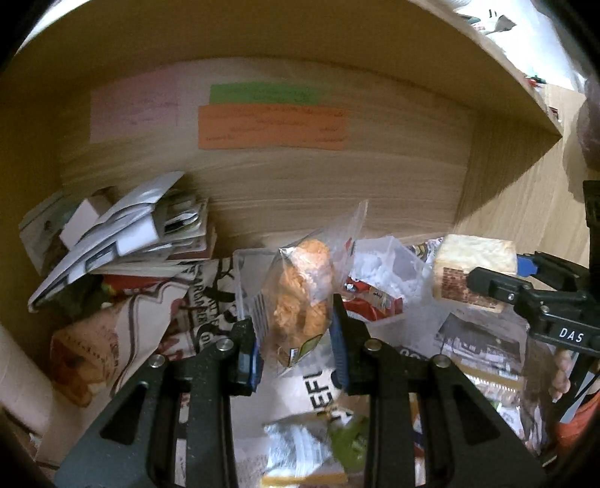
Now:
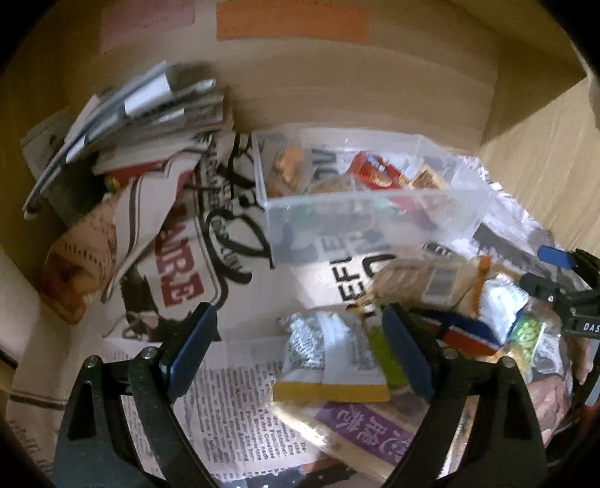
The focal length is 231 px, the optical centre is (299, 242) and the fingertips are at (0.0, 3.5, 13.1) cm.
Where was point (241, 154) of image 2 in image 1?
[224, 275]
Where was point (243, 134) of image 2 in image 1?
[225, 258]
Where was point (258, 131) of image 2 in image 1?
[239, 250]
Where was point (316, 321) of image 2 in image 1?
[290, 434]
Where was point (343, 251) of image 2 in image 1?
[315, 366]
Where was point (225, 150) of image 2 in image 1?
[210, 275]
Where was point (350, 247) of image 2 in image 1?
[320, 362]
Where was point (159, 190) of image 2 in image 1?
[154, 313]
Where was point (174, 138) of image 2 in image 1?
[164, 263]
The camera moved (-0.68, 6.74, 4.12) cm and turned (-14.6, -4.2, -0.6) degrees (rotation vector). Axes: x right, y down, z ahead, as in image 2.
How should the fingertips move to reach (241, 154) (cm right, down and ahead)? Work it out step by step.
In image 1: (224, 275)
Lens distortion: too large to triangulate
Depth by eye ≈ 24.1 cm
Right of the camera ≈ -6.5 cm
Down from the camera ≈ -9.9 cm
Offset = (right, down, depth) - fingertips = (-6.5, -9.9, 24.1) - (0.0, 3.5, 13.1) = (-6.5, -13.4, 11.0) cm
Is that point where the fingertips would close? no
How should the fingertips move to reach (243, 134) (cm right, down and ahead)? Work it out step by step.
In image 1: (225, 258)
Lens distortion: too large to triangulate
Depth by eye ≈ 22.8 cm
Right of the camera ≈ -6.1 cm
Down from the camera ≈ -11.8 cm
Offset = (right, down, depth) - fingertips = (-6.1, -11.8, 22.8) - (0.0, 3.5, 13.1) = (-6.1, -15.3, 9.7) cm
Is that point where the fingertips would close? no
